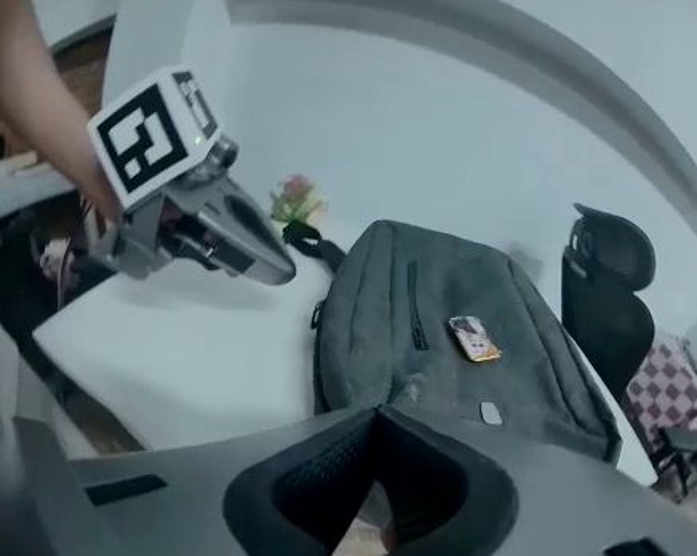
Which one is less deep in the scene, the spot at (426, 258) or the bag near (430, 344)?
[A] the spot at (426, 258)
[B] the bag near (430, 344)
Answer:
[B]
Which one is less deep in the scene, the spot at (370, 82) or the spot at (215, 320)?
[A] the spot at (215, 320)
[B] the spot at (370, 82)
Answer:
[A]
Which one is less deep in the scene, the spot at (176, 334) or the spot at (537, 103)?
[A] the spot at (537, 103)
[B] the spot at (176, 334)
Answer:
[B]
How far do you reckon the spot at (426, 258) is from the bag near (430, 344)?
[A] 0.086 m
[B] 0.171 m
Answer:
[B]
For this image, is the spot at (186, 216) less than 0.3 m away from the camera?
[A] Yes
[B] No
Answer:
[A]
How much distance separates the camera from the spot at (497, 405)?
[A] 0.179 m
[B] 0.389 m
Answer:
[A]
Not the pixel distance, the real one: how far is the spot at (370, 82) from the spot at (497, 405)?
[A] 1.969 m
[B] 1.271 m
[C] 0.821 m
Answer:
[C]
